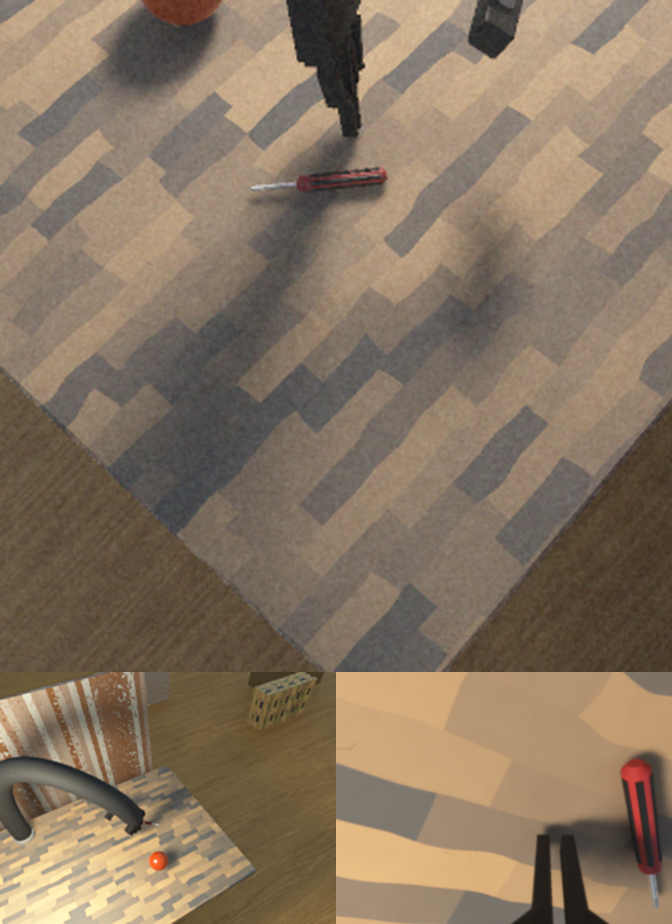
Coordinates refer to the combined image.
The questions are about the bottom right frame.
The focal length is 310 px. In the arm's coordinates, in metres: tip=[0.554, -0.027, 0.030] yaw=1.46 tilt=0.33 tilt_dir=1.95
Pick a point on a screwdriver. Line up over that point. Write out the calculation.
Screwdriver: at (643, 820)
Spot straight below the gripper: (549, 834)
Offset right in the image ~ 0.038 m
Offset up in the image ~ 0.009 m
Image right, in the arm's axes = (cos(yaw), sin(yaw)) = (cos(1.46), sin(1.46)) = (0.111, 0.994)
Image up, in the arm's axes = (-sin(yaw), cos(yaw)) = (-0.994, 0.111)
Move = offset right * image right + offset up * image up = 0.038 * (0.111, 0.994) + 0.009 * (-0.994, 0.111) = (-0.005, 0.039) m
New position = tip + move = (0.554, -0.027) + (-0.005, 0.039) = (0.549, 0.012) m
Distance to move = sqrt((-0.005)**2 + 0.039**2) = 0.039 m
Lined up before moving (within 0.02 m)? 0.039 >= 0.02, so no
